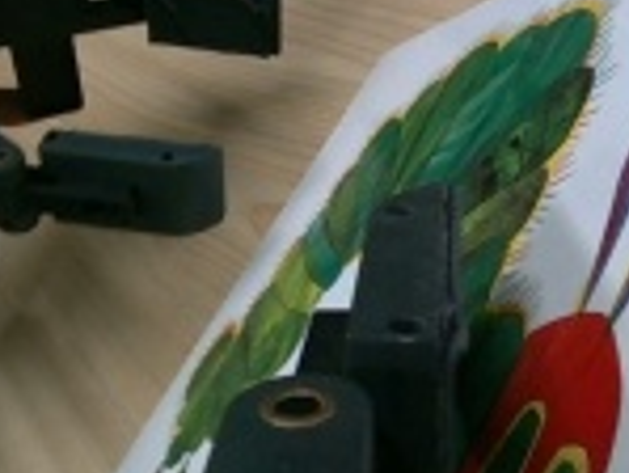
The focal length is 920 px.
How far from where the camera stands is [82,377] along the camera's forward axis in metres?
0.29

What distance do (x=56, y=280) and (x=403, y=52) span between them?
6.10 inches

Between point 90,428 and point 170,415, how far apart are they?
42 millimetres

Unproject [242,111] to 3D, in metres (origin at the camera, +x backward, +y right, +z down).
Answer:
(-0.307, -0.022, -0.041)

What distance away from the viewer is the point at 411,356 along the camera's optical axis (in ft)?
0.25

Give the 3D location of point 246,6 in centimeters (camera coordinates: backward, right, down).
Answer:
(-27.2, -1.9, -6.7)

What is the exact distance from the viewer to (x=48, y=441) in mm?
286

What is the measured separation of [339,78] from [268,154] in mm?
32

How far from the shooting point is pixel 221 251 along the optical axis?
275mm

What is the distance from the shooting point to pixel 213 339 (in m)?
0.25

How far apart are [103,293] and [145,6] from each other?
9.3 centimetres

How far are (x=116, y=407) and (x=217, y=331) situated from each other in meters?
0.04

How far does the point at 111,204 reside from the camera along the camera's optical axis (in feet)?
0.72

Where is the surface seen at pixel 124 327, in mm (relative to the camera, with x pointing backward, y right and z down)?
(-290, -55, 27)

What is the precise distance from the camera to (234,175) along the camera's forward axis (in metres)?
0.29

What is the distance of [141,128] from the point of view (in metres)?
0.35

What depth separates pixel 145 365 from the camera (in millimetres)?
272
